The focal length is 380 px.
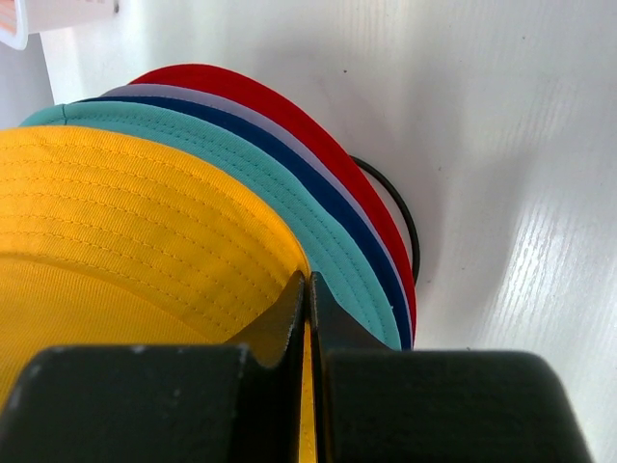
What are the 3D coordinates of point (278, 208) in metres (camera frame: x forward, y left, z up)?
(0.145, 0.010, 0.009)

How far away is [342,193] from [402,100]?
0.367 feet

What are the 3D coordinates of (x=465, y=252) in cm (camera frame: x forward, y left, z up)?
(23.6, -10.2, -1.3)

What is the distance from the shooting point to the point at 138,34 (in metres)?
0.407

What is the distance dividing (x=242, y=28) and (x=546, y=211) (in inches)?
10.30

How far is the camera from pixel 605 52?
167 mm

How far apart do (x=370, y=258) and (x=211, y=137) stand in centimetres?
7.9

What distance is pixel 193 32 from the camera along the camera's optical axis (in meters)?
0.349

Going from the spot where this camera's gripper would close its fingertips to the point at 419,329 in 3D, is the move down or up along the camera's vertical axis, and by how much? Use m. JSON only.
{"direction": "down", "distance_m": 0.055}

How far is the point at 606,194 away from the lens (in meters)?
0.181

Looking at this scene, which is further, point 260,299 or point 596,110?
point 596,110

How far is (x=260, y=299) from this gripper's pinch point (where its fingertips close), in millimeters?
20

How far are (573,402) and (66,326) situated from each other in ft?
0.875

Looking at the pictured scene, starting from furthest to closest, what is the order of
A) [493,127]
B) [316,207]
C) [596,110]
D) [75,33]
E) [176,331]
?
[75,33], [493,127], [596,110], [316,207], [176,331]

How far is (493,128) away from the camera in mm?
206

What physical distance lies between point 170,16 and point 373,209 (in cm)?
32.2

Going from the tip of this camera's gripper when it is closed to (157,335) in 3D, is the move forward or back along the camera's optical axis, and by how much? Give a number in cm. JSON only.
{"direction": "back", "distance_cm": 2.3}

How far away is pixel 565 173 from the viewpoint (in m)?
0.190

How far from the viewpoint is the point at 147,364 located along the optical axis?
34 millimetres

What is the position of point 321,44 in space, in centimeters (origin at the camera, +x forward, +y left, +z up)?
(26.3, -1.2, 13.0)

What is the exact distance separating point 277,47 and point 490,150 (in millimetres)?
177

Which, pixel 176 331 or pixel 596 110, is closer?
pixel 176 331

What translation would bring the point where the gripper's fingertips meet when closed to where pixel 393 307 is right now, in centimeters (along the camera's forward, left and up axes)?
(1.3, -4.0, -1.6)

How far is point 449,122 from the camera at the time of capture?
220mm

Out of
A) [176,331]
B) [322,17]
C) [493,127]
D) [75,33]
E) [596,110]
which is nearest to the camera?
[176,331]

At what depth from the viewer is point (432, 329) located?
268mm
